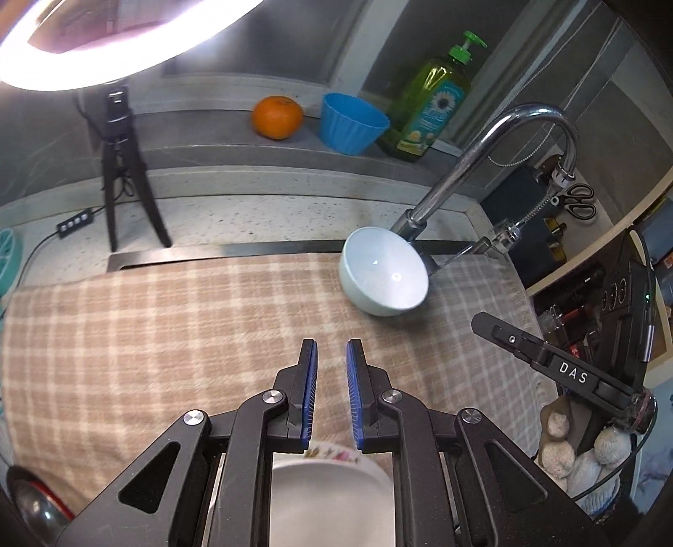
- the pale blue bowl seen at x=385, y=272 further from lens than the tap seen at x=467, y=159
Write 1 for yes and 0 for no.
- 1
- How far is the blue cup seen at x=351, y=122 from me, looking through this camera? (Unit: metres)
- Its depth is about 0.309m.
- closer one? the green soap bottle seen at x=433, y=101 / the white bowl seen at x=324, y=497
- The white bowl is nearer.
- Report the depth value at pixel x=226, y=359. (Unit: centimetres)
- That's 22.8cm.
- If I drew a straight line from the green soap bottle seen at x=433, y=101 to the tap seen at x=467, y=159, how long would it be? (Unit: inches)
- Close to 6.9in.
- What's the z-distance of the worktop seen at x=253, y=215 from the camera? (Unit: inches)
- 14.2in, roughly.
